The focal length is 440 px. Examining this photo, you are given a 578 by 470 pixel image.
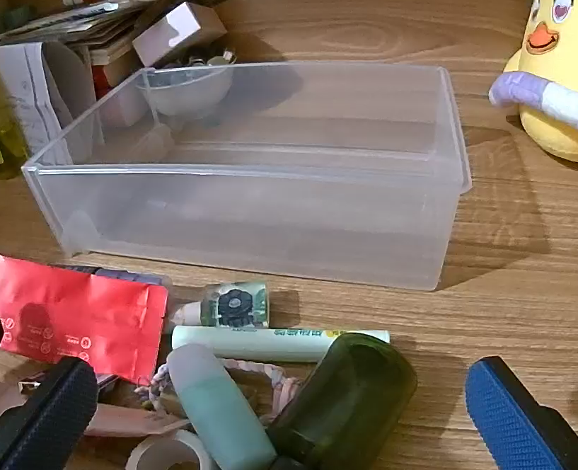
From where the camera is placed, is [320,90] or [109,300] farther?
[320,90]

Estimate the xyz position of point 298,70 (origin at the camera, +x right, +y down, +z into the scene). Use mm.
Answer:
(7, -128, 323)

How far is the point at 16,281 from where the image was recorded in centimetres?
21.7

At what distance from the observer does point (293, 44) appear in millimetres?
437

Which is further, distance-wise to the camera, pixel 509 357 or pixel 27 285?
pixel 27 285

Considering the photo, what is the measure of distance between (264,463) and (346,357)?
55 millimetres

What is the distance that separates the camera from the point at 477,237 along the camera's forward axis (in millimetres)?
264

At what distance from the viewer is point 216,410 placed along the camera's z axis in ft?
0.519

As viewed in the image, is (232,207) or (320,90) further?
(320,90)

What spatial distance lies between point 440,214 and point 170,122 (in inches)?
10.75

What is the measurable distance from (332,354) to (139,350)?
102 millimetres

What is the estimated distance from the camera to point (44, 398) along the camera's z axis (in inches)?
3.21

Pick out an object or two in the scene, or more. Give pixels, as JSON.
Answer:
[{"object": "clear bin", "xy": [260, 195]}]

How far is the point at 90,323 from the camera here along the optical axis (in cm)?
21.5

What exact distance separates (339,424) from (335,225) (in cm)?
10.2

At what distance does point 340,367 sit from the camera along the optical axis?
169mm

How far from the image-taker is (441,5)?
0.374 metres

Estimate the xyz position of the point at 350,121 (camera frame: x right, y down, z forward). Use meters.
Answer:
(0.050, -0.091, 0.342)
